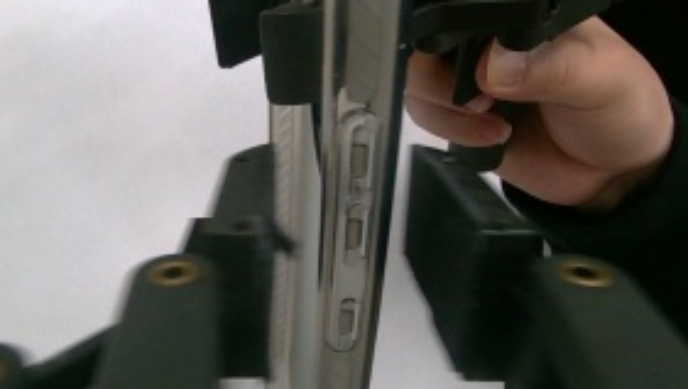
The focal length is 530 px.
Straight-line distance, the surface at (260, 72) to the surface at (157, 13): 7.1cm.
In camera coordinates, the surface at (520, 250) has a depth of 8.0cm.
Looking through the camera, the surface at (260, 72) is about 33.0cm away.
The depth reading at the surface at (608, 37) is 18.6cm.
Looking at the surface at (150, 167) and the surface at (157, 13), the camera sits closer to the surface at (150, 167).
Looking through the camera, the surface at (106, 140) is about 23.7cm away.
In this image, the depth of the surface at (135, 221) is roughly 22.4cm.
